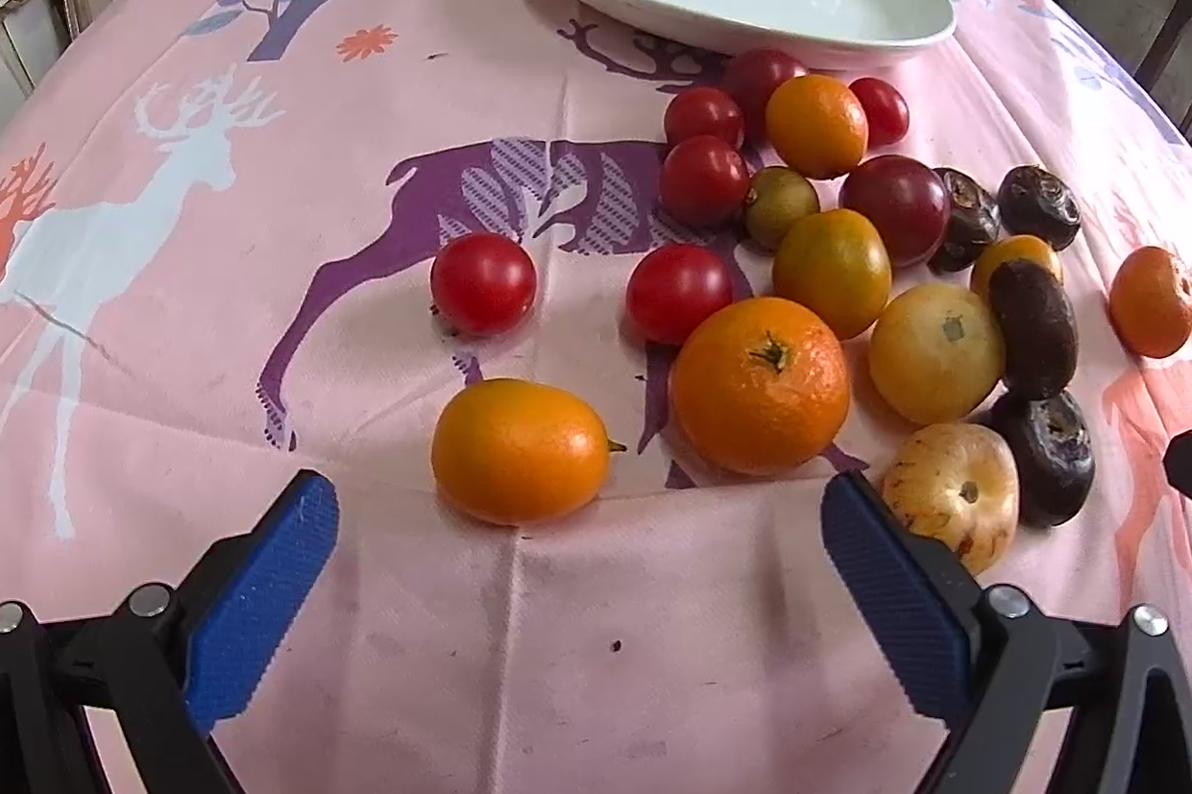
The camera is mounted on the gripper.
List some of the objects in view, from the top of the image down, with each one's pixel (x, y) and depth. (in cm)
1. red cherry tomato: [751, 77], 20.2 cm
2. red cherry tomato: [696, 110], 19.7 cm
3. red cherry tomato: [887, 111], 21.5 cm
4. red cherry tomato: [704, 180], 18.0 cm
5. small green fruit: [777, 198], 17.9 cm
6. dark brown dried fruit: [1033, 200], 19.3 cm
7. dark brown dried fruit: [973, 216], 18.1 cm
8. red cherry tomato: [482, 283], 15.7 cm
9. red cherry tomato: [673, 288], 15.6 cm
10. dark brown dried fruit: [1033, 311], 12.4 cm
11. pale yellow round fruit: [936, 351], 13.8 cm
12. dark brown dried fruit: [1049, 441], 12.9 cm
13. pale yellow round fruit: [955, 485], 11.6 cm

